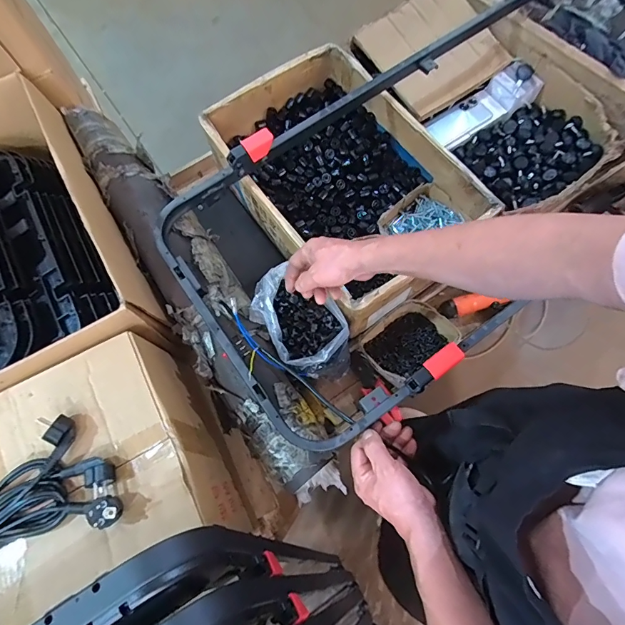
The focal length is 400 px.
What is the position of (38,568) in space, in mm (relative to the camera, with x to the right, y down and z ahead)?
(-340, 317, 494)

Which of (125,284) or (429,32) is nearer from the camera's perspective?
(125,284)

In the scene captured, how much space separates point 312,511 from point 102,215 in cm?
110.3

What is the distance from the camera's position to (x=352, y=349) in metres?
0.817

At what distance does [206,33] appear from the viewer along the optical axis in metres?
2.041

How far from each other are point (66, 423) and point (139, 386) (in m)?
0.099

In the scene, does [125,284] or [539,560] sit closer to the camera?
[539,560]

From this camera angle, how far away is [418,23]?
93.9cm

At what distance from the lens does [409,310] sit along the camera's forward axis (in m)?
0.809

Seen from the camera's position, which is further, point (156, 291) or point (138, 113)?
point (138, 113)

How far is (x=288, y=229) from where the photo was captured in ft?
2.327

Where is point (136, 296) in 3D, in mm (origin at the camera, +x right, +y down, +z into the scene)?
(-271, -25, 616)

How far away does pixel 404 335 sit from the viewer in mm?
815

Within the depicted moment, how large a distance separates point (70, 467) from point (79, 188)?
44.3cm

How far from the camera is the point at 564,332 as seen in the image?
123.8 cm

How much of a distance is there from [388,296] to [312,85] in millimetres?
571

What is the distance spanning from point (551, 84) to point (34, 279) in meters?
1.126

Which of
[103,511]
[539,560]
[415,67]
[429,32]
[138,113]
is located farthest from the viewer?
[138,113]

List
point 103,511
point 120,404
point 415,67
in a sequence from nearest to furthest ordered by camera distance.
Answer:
1. point 103,511
2. point 120,404
3. point 415,67

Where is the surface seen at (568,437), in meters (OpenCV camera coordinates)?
(0.213, 0.104, 0.331)

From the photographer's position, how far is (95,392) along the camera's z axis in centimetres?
56.2

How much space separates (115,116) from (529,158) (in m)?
1.942

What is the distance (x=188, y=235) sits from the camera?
70.7 centimetres
